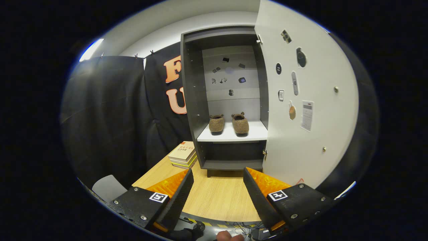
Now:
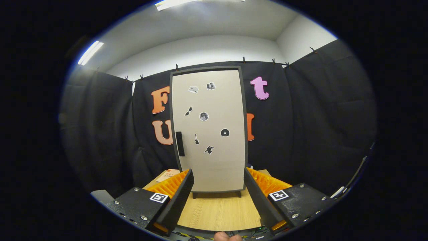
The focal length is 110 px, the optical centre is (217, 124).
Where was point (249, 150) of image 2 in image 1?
hidden
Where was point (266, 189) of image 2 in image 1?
on the gripper
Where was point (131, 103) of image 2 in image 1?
[143, 77]
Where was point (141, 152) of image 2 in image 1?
[156, 125]
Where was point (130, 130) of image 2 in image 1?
[143, 103]
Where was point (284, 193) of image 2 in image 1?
on the gripper
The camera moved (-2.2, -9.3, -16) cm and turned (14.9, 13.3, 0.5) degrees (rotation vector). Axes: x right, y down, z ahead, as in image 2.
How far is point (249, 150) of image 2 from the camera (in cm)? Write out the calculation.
Same point in image 1: hidden, so can't triangulate
Depth ~ 104.8 cm
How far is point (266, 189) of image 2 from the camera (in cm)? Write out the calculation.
Same point in image 1: it moves with the camera, so can't triangulate
Depth ~ 8.8 cm
